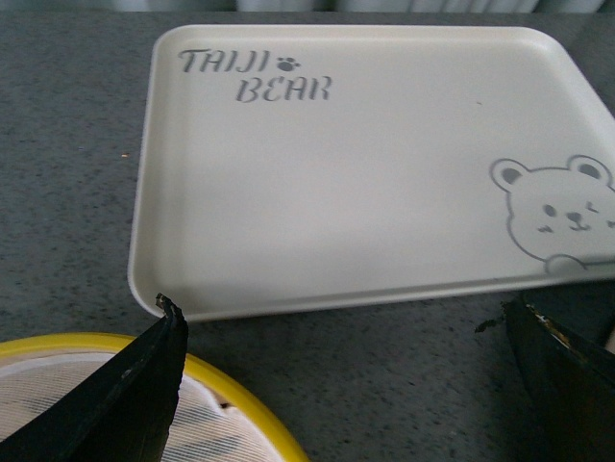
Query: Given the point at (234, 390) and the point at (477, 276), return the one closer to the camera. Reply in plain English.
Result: Checking the point at (234, 390) against the point at (477, 276), the one with less depth is the point at (234, 390).
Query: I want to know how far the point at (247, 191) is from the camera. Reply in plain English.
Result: The camera is separated from the point at (247, 191) by 26.6 cm.
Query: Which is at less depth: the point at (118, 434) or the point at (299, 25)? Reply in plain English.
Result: Of the point at (118, 434) and the point at (299, 25), nearest the camera position is the point at (118, 434).
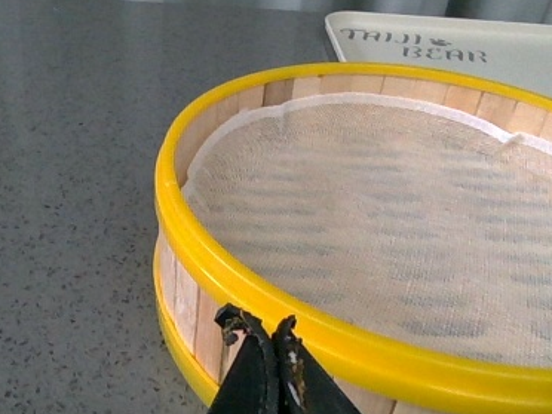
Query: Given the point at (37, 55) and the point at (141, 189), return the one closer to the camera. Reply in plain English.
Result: Checking the point at (37, 55) against the point at (141, 189), the one with less depth is the point at (141, 189).
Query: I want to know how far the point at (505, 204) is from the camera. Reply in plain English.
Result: The camera is separated from the point at (505, 204) by 29.7 cm.
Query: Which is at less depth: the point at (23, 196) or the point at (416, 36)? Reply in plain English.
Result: Of the point at (23, 196) and the point at (416, 36), nearest the camera position is the point at (23, 196).
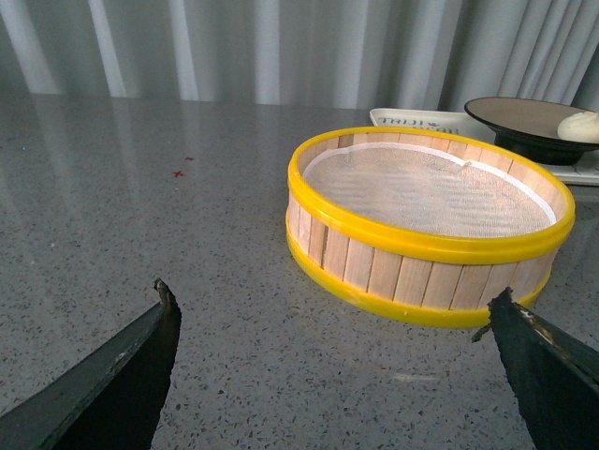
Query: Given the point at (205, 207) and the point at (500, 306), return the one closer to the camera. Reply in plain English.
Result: Checking the point at (205, 207) against the point at (500, 306), the one with less depth is the point at (500, 306).
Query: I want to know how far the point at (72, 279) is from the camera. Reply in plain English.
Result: The camera is separated from the point at (72, 279) by 27.0 cm.
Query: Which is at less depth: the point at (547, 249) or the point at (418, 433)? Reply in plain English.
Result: Of the point at (547, 249) and the point at (418, 433), nearest the camera position is the point at (418, 433).
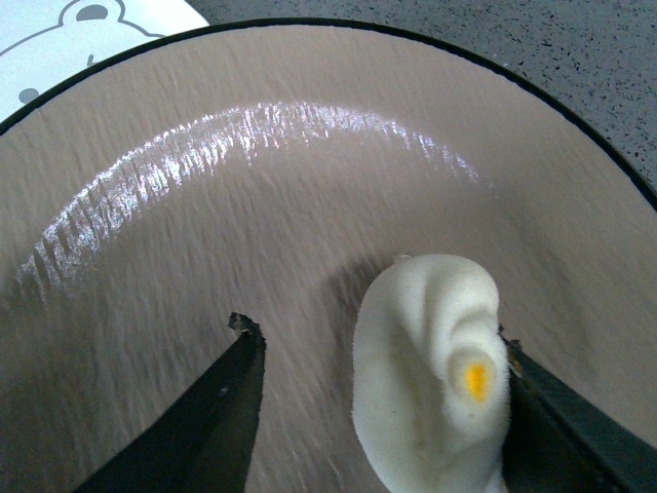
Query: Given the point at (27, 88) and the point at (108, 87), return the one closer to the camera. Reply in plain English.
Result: Checking the point at (27, 88) against the point at (108, 87), the one with less depth is the point at (108, 87).
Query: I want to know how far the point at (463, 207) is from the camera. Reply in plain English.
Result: The camera is separated from the point at (463, 207) by 13.7 cm.
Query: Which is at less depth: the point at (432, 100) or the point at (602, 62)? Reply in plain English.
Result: Of the point at (432, 100) and the point at (602, 62), nearest the camera position is the point at (432, 100).
